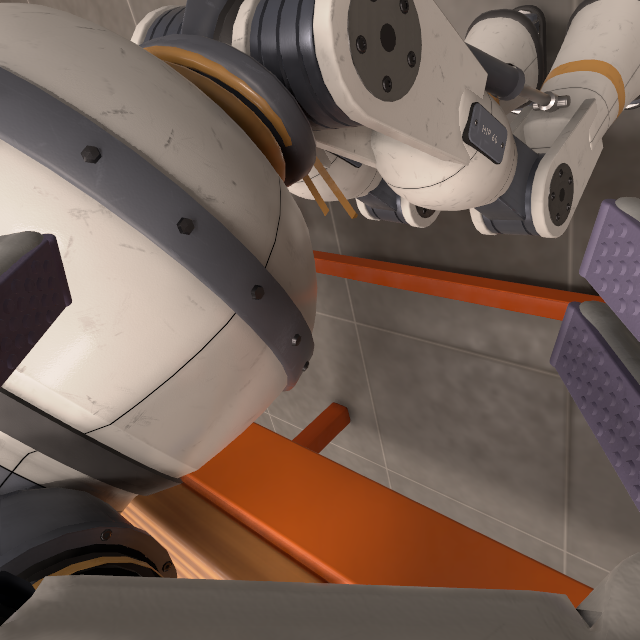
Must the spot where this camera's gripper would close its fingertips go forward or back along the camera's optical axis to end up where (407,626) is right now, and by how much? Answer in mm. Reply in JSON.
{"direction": "back", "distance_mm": 89}

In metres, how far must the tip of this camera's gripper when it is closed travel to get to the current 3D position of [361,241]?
1.282

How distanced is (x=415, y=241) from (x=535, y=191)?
0.708 meters

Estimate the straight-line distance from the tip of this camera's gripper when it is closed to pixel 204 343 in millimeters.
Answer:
120

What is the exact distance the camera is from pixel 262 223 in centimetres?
24.9

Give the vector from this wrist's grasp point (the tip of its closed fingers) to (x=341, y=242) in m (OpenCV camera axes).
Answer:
(0.057, -0.195, 1.315)

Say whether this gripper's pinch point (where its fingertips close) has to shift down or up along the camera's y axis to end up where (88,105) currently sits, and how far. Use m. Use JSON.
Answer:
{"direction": "up", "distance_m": 0.073}

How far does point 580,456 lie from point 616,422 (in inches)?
52.37

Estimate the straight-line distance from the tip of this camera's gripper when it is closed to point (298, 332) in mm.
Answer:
147

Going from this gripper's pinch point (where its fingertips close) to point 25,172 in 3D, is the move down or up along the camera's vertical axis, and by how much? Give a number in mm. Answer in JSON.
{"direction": "up", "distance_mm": 44}

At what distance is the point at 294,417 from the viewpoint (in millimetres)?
2136

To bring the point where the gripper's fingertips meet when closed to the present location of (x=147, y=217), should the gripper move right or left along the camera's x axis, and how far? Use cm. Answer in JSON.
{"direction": "left", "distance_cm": 6.5}

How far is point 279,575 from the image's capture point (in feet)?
1.740

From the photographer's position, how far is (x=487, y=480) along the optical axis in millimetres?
1553

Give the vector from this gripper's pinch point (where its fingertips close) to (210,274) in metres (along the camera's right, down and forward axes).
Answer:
(-0.045, -0.008, 0.093)

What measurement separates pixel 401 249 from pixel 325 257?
0.627 ft

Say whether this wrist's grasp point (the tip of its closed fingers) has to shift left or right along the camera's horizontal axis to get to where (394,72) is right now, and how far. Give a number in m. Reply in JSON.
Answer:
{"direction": "right", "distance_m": 0.049}

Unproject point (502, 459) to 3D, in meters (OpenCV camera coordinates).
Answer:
(0.490, 0.375, 1.466)

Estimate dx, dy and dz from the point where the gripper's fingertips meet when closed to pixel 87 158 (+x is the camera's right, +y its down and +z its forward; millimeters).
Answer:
(-85, -49, 69)

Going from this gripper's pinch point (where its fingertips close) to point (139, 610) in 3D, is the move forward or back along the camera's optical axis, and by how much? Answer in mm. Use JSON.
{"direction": "back", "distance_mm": 88}
